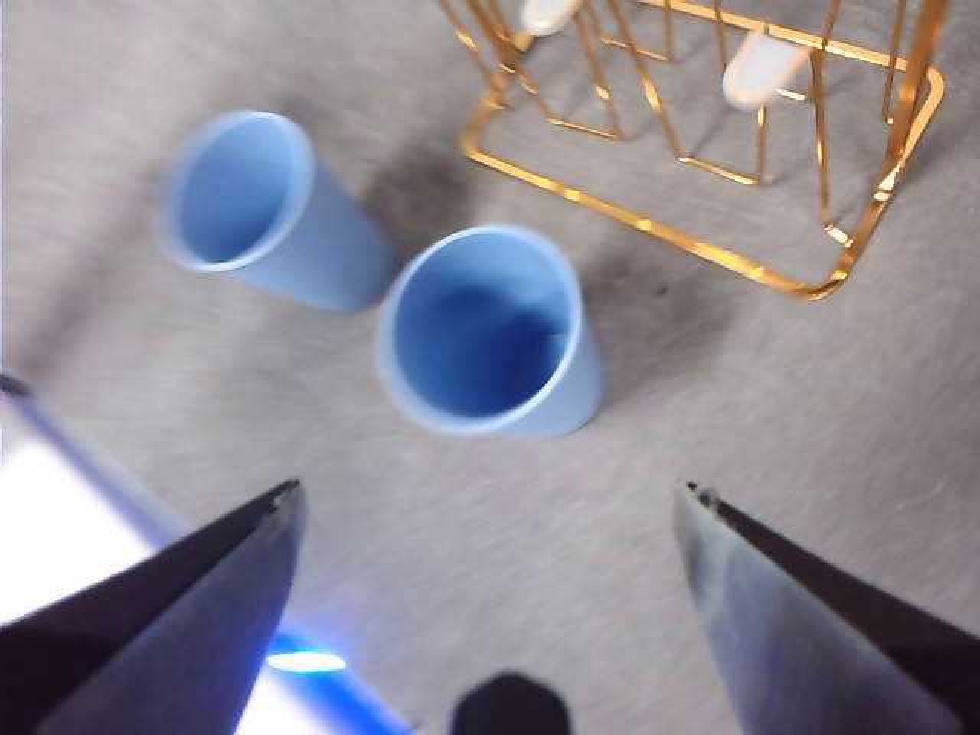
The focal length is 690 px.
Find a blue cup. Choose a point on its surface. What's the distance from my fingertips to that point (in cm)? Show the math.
Where the fingertips would meet: pixel (507, 531), depth ≈ 12.3 cm
Blue cup: pixel (256, 213), depth ≈ 38.4 cm
Ahead = object depth − fingertip depth = 38.4 − 12.3 = 26.1 cm
Right of the fingertips ≈ -13.7 cm
Down from the fingertips ≈ -11.4 cm
Total distance = √(ahead² + right² + down²) = √(26.1² + (-13.7)² + (-11.4)²) = 31.6 cm
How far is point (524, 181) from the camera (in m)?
0.40
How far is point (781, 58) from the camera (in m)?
0.21
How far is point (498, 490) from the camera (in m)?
0.36
